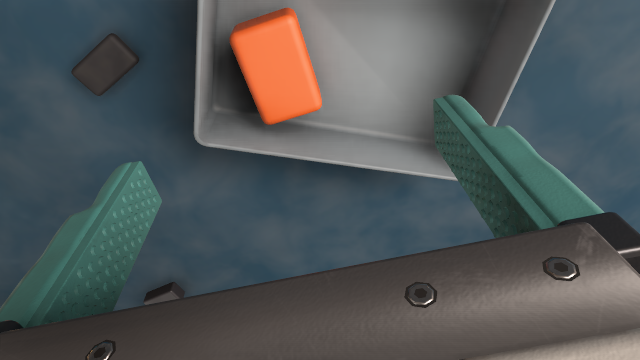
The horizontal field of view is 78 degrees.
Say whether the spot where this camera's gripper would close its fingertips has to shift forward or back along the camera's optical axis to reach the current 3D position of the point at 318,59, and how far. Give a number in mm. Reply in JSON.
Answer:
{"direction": "forward", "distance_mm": 108}

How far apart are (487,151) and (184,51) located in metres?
0.211

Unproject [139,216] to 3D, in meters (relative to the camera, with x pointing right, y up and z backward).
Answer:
(-0.063, -0.013, -0.138)

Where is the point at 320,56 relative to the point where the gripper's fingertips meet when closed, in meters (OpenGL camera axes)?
(0.012, 0.070, -0.107)

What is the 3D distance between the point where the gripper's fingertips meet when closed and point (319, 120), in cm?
13.6

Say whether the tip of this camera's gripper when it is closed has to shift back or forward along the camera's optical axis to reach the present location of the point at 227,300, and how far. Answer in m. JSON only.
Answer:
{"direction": "back", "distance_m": 0.086}

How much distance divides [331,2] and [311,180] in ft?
0.434

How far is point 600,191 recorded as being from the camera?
0.342 meters

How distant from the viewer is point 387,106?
28.1cm

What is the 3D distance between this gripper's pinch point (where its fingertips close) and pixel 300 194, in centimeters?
17.1

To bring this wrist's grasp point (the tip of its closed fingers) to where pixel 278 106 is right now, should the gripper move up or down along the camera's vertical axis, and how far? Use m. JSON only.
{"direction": "up", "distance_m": 0.035}

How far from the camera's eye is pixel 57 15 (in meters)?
0.238

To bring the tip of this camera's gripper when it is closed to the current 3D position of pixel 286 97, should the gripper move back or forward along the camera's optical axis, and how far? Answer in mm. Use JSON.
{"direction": "forward", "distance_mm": 88}

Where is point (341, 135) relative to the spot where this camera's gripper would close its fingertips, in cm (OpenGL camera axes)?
(2.7, 2.1, -12.9)

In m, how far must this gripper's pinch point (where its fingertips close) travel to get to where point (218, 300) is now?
0.092

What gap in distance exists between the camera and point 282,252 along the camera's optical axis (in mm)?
355

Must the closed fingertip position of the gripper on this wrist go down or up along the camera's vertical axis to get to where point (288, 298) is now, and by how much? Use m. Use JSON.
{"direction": "down", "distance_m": 0.030}

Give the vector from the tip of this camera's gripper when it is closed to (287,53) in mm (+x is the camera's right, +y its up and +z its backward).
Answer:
(-7, 62, -74)

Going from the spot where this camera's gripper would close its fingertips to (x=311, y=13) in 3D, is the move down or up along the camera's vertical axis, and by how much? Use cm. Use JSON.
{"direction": "up", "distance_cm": 9.2}

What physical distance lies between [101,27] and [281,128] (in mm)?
126
